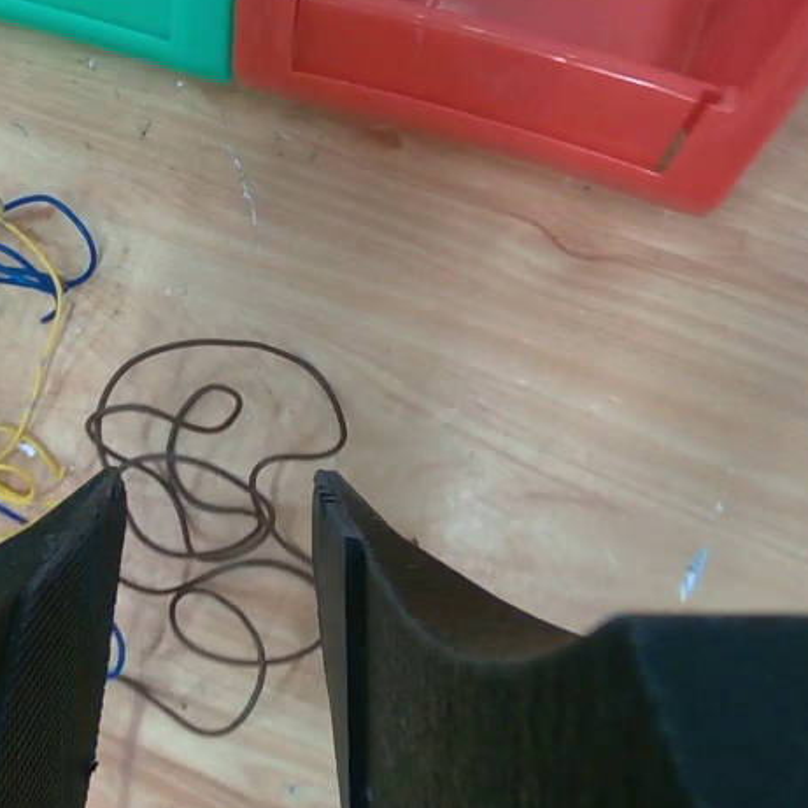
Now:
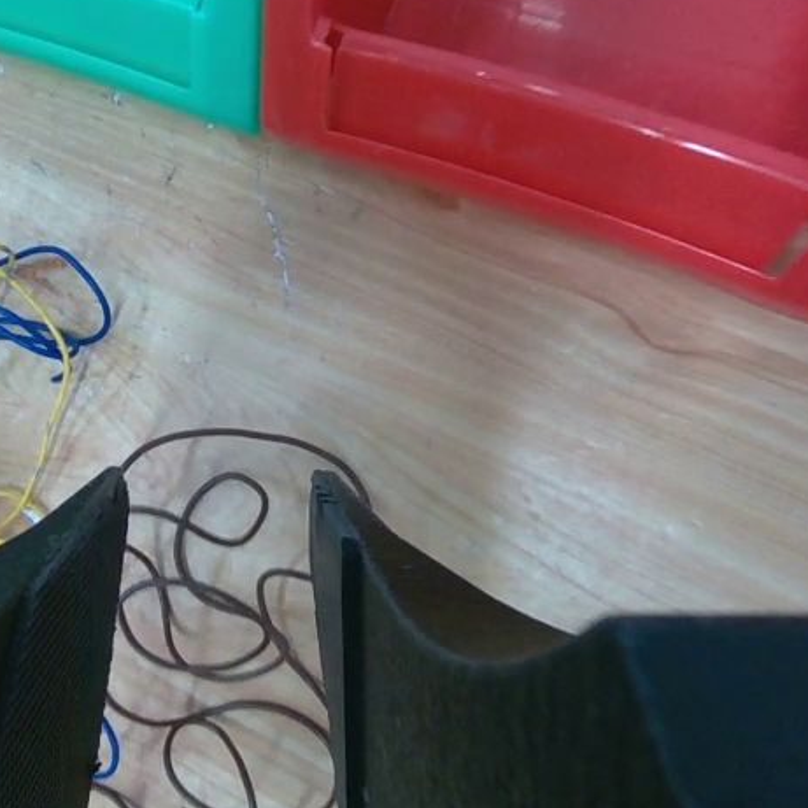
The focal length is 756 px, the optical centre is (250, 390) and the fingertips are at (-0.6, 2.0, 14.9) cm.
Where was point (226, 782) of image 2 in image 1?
[233, 634]
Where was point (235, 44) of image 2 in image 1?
out of view
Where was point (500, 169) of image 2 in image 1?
[442, 98]
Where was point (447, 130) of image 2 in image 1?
[396, 67]
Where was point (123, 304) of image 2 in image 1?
[106, 247]
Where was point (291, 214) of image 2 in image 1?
[256, 159]
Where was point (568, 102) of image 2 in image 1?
[493, 37]
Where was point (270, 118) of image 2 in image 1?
[242, 64]
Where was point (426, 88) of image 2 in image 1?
[377, 30]
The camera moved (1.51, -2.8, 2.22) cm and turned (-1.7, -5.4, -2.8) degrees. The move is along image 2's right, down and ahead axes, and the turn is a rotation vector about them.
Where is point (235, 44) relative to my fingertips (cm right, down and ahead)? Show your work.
Match in image 1: out of view, so can't triangulate
Estimated depth ≈ 15.1 cm
Right of the camera = (x - centre x) · depth / focal length = (235 - 250) · 15.1 / 756 = -0.3 cm
Down from the camera = (y - centre y) · depth / focal length = (44 - 390) · 15.1 / 756 = -6.9 cm
From the fingertips = (right, down, depth) - fingertips = (-0.3, -6.9, 15.1) - (-0.6, 2.0, 14.9) = (0.3, -8.9, 0.2) cm
Between the fingers? no
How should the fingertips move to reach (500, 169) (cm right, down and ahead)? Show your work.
Match in image 1: (442, 98)
Lens distortion: small
With the camera's turn undone = (442, 98) rotated by (1.7, 5.4, 2.8) degrees = (538, 75)
Disparity in y = 75 - 169 = -94 px
Pixels from centre = 75 - 390 = -315 px
Depth = (focal length · move down - pixels from centre · move ahead) / disparity = (756 · (-2.8) - (-315) · 2.22) / (-94) = (-2116.8 - (-699.3)) / (-94) = -1417.5 / (-94) = 15.1 cm
Right of the camera = (x - centre x) · depth / focal length = (500 - 250) · 15.1 / 756 = 5.0 cm
Down from the camera = (y - centre y) · depth / focal length = (169 - 390) · 15.1 / 756 = -4.4 cm
From the fingertips = (right, down, depth) - fingertips = (5.0, -4.4, 15.1) - (-0.6, 2.0, 14.9) = (5.6, -6.4, 0.2) cm
Between the fingers? no
